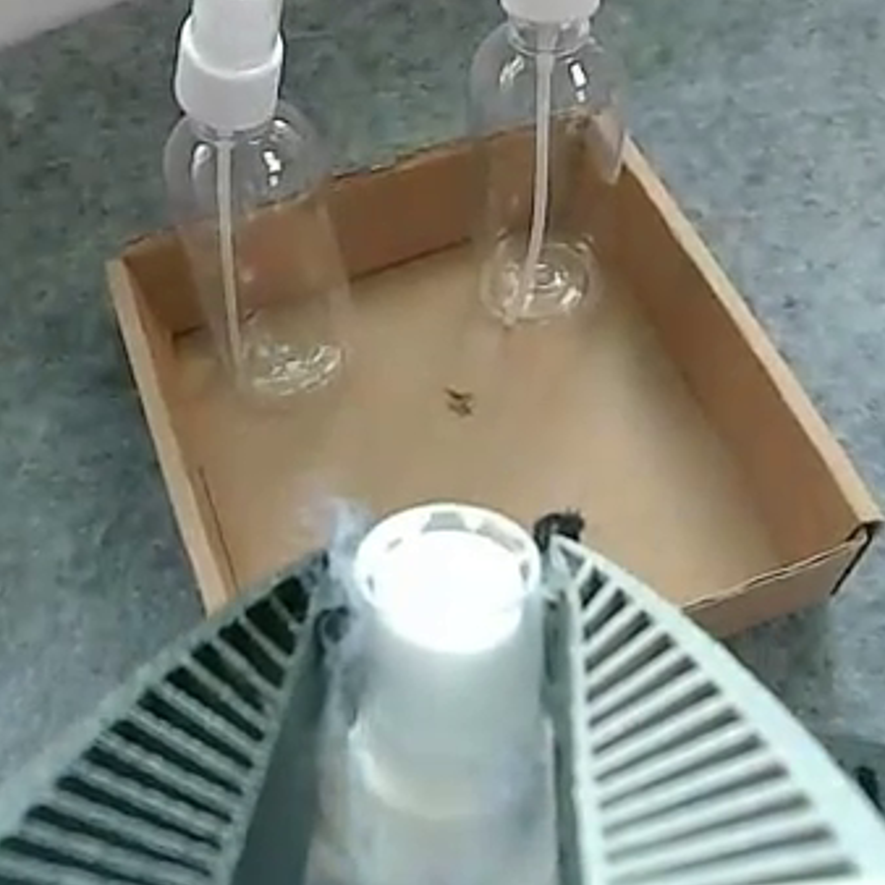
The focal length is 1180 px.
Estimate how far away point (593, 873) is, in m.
0.084
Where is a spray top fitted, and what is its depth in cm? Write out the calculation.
Pixel: (231, 61)
Opposite edges: (186, 22), (278, 32)
Apparent span = √((278 - 186)² + (32 - 22)²) = 93 px
Physical span ≈ 1.9 cm
Distance from the camera = focal length × physical span / apparent span = 1180 × 1.9 / 93 = 24.1 cm
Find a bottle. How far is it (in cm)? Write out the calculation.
Pixel: (247, 168)
Opposite edges: (165, 179), (322, 147)
Apparent span = √((322 - 165)² + (179 - 147)²) = 160 px
Physical span ≈ 4.0 cm
Distance from the camera = focal length × physical span / apparent span = 1180 × 4.0 / 160 = 29.5 cm
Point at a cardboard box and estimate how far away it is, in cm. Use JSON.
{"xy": [650, 415], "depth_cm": 33.7}
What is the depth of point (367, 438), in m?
0.337
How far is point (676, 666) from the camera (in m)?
0.103
